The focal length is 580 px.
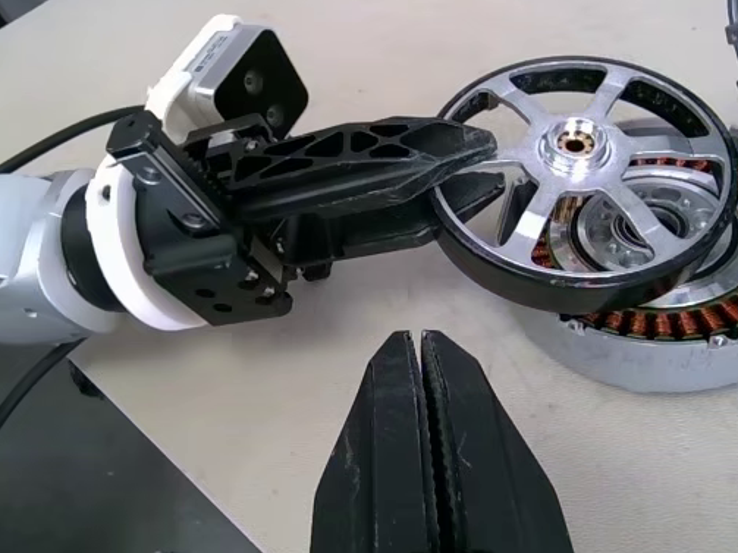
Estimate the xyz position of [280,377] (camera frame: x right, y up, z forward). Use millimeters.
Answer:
(-30, -35, 198)

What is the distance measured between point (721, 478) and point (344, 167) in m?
0.13

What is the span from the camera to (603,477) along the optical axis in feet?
0.51

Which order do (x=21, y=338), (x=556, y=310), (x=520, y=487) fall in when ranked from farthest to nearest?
(x=21, y=338) → (x=556, y=310) → (x=520, y=487)

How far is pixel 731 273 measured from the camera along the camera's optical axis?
15.3cm

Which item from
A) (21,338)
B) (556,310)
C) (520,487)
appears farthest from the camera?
(21,338)

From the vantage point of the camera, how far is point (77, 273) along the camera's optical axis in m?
0.18

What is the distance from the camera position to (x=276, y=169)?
156 millimetres

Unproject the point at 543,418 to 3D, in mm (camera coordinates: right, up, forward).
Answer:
(51, -42, 169)

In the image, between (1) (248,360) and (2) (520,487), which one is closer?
(2) (520,487)

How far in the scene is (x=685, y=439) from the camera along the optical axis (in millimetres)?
159

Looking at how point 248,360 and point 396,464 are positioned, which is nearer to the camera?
point 396,464

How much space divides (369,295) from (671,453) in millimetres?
105

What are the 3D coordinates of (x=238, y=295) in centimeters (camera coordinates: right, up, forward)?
(-3.8, -0.5, 16.7)

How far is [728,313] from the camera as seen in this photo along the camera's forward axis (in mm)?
149

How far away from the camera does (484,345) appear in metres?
0.19

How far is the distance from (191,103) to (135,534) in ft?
2.62

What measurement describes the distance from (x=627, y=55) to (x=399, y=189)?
0.535 feet

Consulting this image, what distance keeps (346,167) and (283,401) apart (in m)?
0.09

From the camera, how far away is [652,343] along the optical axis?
5.96 inches

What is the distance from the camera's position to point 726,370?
155 millimetres

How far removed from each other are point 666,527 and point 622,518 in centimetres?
1.0

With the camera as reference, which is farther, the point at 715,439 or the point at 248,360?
the point at 248,360
